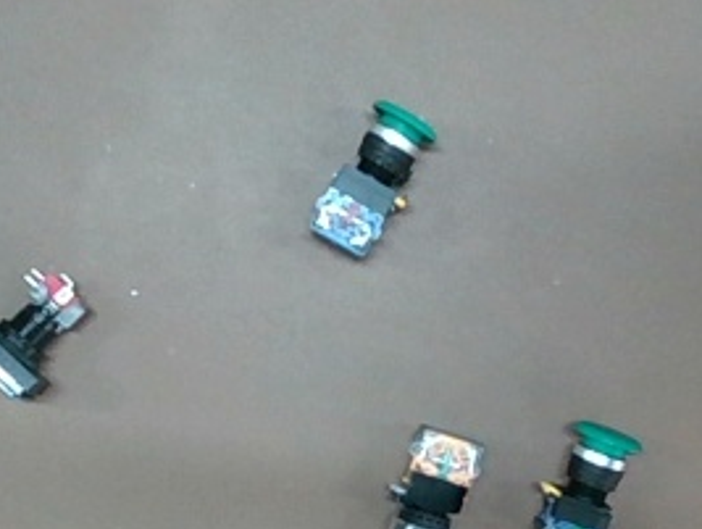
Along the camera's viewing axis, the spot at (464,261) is 55.7 cm out.
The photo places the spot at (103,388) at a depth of 55.0 cm.
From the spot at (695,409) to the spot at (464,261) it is 15.2 cm.
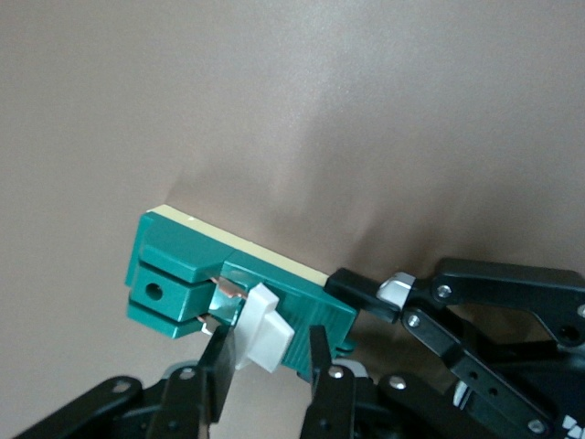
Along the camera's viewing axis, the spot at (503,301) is 14.0 cm out.
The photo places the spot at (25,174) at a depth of 21.2 cm.
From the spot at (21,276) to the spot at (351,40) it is 24.9 cm.
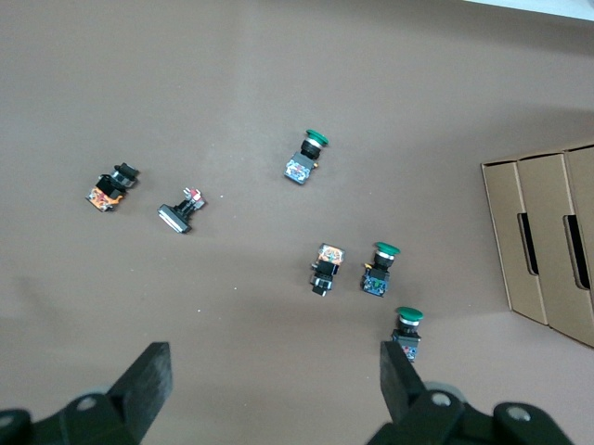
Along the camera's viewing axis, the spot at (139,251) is 55.4 cm out.
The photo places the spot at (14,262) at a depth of 55.1 cm.
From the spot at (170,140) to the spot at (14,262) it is 30.8 cm.
